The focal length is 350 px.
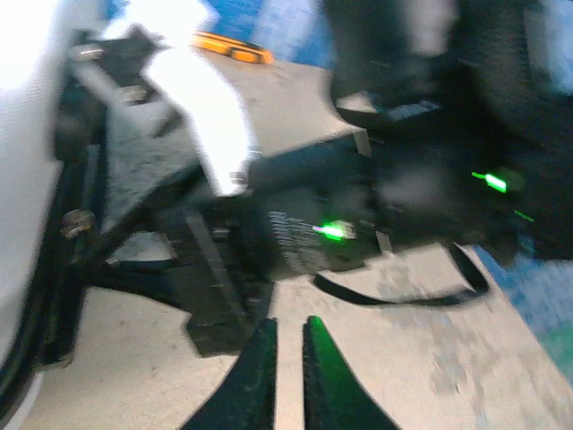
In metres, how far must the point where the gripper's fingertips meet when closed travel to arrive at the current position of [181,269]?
0.05

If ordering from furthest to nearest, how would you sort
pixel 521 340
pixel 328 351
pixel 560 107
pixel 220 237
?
pixel 521 340 > pixel 220 237 > pixel 560 107 > pixel 328 351

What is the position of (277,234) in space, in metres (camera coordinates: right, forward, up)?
(-0.004, 0.135, -0.007)

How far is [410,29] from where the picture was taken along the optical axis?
0.11m

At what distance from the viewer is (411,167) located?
0.12 m

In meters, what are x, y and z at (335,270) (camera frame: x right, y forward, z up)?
(0.020, 0.147, -0.023)

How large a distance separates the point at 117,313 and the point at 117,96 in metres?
0.19

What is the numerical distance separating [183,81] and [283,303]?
0.25m

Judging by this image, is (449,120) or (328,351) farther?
(449,120)

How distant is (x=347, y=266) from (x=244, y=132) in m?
0.07

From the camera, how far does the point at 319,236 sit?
13.3cm

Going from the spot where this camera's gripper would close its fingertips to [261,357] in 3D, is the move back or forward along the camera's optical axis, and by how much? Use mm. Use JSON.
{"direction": "back", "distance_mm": 25}

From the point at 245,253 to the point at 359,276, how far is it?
275mm

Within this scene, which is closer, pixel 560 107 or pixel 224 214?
pixel 560 107

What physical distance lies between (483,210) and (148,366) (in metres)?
0.24

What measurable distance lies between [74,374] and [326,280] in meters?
0.18

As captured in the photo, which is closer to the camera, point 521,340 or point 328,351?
point 328,351

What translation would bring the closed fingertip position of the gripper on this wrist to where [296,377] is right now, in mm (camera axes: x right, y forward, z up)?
(7, 197, -103)

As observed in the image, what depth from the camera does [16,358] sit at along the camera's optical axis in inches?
5.68

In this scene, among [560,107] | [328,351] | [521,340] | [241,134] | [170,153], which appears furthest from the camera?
[521,340]

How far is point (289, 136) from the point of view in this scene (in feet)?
1.61

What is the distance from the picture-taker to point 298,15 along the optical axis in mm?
570

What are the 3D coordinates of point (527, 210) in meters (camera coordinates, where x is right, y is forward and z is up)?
(0.066, 0.095, 0.001)

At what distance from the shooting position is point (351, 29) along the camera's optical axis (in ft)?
0.39

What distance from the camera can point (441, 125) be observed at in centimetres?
12.6

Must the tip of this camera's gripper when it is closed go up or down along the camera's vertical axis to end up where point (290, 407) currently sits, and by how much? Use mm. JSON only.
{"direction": "down", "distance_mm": 119}

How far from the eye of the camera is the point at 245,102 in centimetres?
49.2
